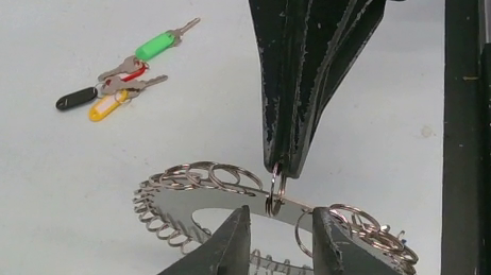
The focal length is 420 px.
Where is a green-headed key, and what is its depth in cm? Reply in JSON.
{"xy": [170, 38], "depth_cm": 47.9}
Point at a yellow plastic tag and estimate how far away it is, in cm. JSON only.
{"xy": [108, 102], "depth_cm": 45.0}
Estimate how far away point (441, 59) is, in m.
0.431
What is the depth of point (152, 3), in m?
0.518
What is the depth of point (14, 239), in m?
0.394
